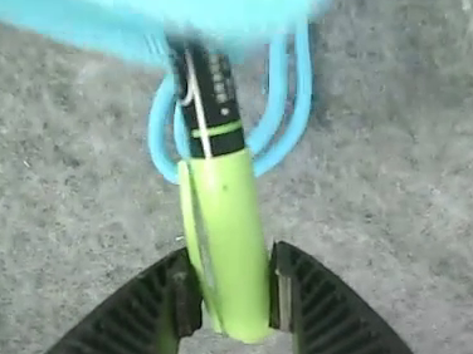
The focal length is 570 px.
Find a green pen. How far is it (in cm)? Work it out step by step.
Location: (227, 244)
Edges: (193, 42), (242, 341)
Size in pixels = √((242 - 193)² + (341 - 42)²) = 303 px
Physical size ≈ 6.5 cm
Distance = focal length · physical size / size in pixels = 570 · 6.5 / 303 = 12.2 cm
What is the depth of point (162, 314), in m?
0.104
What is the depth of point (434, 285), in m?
0.231
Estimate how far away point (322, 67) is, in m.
0.196
